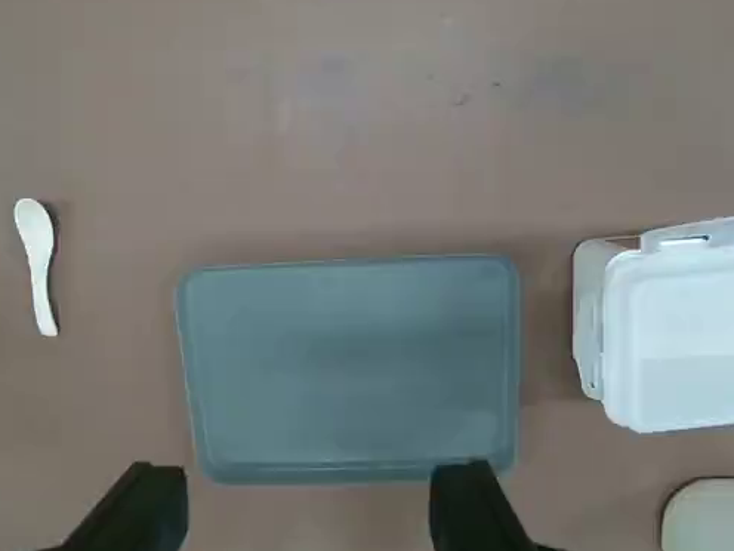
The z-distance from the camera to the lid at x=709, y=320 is 23.2 in.
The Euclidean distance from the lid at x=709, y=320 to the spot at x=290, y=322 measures 16.9 in.
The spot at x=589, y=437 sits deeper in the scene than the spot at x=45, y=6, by 3.6 in.
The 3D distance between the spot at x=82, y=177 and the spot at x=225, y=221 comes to 5.9 in.
